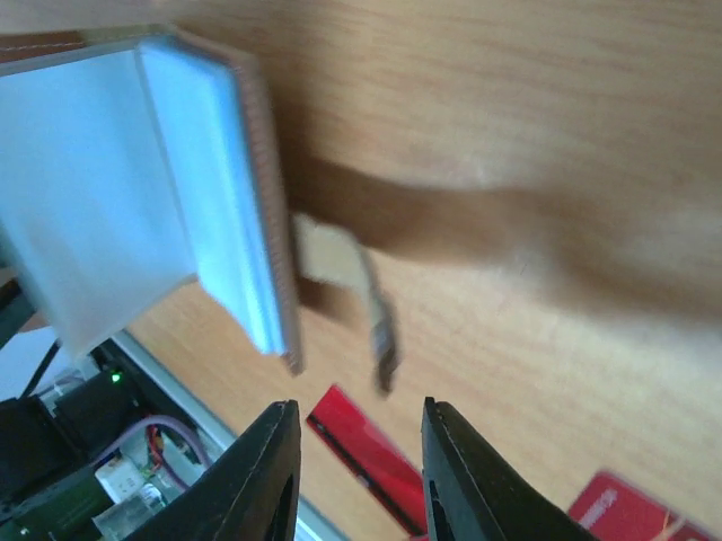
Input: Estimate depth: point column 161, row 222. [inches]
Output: 5.9 in.
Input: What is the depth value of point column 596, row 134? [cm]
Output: 7.8 cm.
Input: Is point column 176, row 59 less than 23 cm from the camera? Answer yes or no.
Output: Yes.
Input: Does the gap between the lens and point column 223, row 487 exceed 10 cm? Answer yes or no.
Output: No.
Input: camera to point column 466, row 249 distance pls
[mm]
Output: 109 mm.
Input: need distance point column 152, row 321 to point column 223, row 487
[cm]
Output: 29.2 cm.
